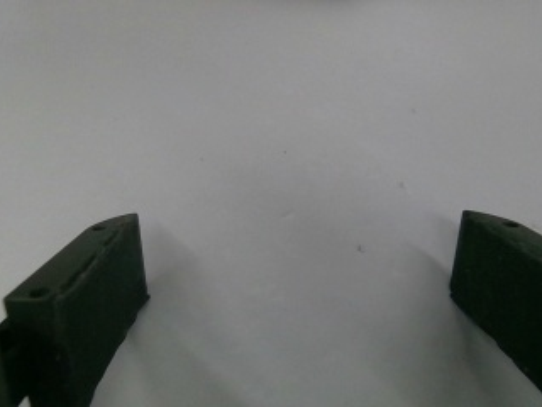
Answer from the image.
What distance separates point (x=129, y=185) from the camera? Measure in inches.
5.4 inches
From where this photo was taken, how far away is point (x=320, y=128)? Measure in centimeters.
15.0 centimeters
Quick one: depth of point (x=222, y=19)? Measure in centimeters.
18.0 centimeters
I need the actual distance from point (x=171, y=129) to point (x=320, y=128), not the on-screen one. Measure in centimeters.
6.1 centimeters
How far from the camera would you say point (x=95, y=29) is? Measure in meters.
0.177 meters
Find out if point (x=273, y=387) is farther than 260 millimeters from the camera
no
